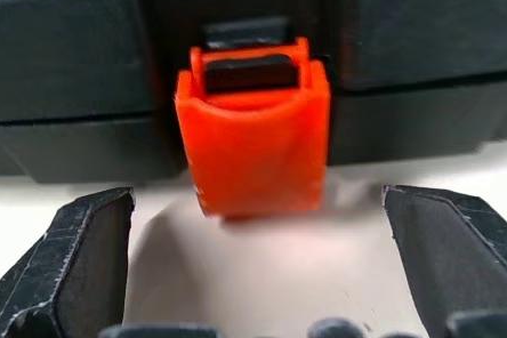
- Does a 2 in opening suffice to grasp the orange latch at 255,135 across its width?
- yes
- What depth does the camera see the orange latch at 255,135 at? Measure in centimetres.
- 8.5 cm
